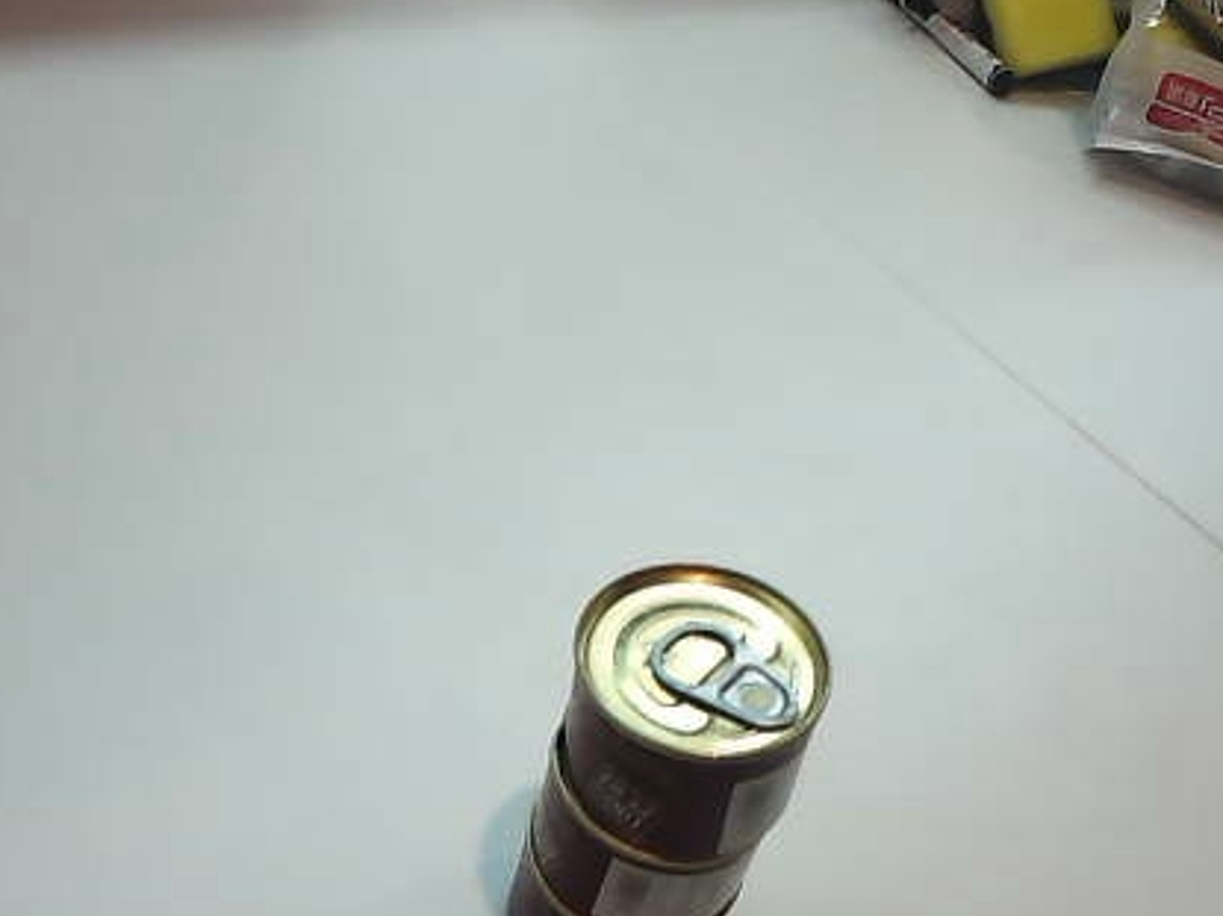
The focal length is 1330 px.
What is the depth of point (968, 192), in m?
0.703
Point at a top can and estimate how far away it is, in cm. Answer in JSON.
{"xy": [711, 670], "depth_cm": 27.7}
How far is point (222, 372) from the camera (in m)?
0.466
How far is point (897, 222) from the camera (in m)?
0.662
